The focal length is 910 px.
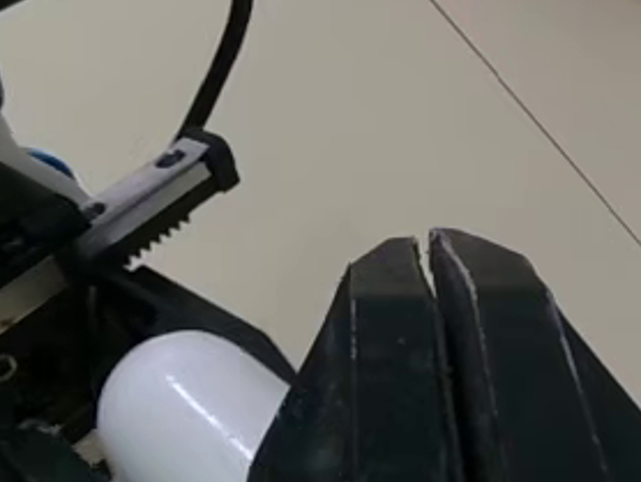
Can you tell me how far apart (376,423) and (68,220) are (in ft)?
0.374

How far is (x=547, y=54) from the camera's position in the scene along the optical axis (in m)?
0.429

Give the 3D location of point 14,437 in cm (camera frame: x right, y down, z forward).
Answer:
(-4.8, 3.0, 14.5)

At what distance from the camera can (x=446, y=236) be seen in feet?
0.319

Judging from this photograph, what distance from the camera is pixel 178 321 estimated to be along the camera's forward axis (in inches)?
6.43

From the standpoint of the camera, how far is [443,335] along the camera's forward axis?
0.075 m

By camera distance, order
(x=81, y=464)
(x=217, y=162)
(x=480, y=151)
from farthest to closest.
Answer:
(x=480, y=151)
(x=217, y=162)
(x=81, y=464)

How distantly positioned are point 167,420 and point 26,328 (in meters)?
0.061

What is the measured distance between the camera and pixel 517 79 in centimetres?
41.7

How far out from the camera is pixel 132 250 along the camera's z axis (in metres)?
0.178

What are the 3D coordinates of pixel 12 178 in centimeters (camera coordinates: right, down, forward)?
(-5.8, -1.2, 17.1)

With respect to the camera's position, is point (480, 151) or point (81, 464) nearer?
point (81, 464)

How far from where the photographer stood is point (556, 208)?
0.364m

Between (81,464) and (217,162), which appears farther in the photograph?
(217,162)

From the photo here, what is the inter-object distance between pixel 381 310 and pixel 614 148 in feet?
1.098

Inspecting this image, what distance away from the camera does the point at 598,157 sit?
1.255 ft

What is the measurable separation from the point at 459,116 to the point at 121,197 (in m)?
0.252

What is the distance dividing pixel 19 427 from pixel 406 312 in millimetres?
92

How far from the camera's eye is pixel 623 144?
1.270 ft

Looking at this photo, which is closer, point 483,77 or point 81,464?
point 81,464

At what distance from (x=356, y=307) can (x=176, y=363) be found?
0.166 ft

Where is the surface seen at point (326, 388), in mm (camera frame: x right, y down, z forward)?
(0, 11, 71)

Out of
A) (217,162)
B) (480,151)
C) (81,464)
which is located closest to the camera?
(81,464)
